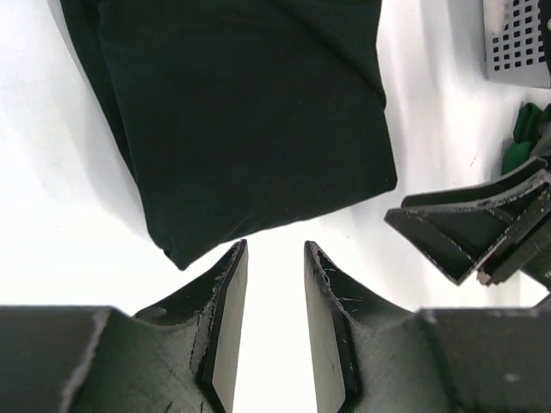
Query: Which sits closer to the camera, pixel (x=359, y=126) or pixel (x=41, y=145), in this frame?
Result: pixel (x=41, y=145)
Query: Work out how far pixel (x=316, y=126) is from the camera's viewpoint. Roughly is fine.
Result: 25 centimeters
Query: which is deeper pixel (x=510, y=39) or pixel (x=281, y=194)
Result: pixel (x=510, y=39)
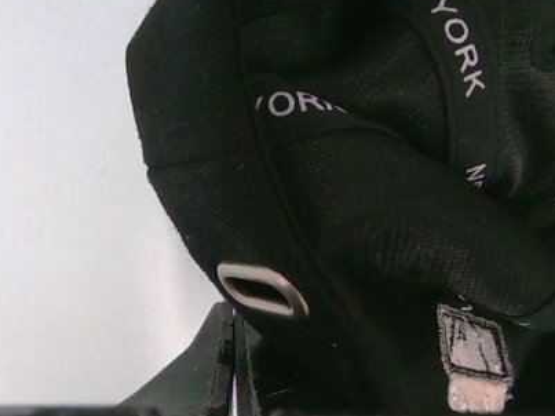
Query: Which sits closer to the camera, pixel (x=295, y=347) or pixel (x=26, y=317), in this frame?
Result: pixel (x=295, y=347)
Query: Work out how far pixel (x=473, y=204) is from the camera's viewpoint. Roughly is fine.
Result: 12 centimeters
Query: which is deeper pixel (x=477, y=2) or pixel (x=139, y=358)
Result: pixel (x=139, y=358)
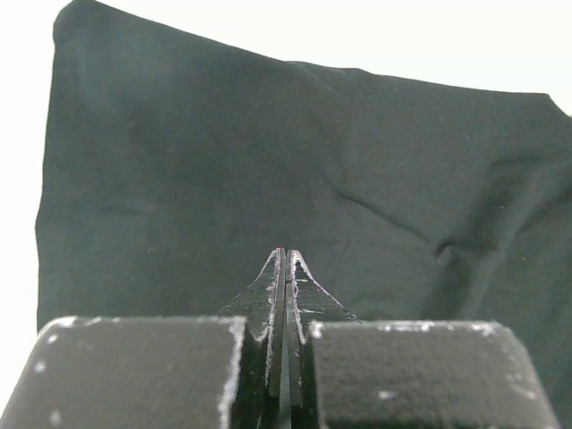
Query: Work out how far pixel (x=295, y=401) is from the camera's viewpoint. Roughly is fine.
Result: 7 centimeters
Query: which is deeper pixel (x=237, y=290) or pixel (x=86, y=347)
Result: pixel (x=237, y=290)
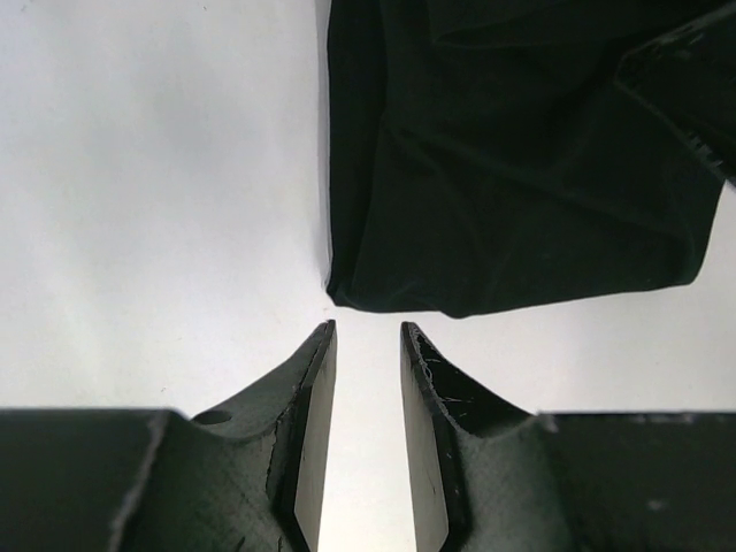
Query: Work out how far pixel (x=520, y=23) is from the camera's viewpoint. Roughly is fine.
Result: 15 centimeters
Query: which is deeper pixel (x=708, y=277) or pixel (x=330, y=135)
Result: pixel (x=708, y=277)
